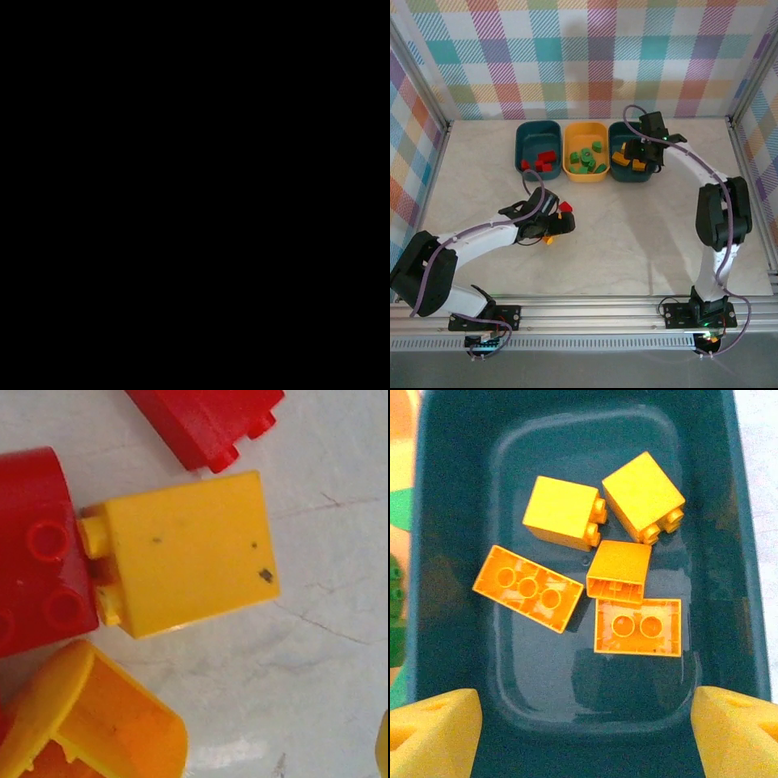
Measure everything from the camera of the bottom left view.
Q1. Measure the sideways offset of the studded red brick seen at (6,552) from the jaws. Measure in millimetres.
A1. 34 millimetres left.

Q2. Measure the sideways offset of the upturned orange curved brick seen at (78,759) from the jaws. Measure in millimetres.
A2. 18 millimetres left.

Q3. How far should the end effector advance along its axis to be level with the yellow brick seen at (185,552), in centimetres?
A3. 2.7 centimetres.

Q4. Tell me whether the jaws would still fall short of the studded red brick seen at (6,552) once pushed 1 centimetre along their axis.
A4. Yes.

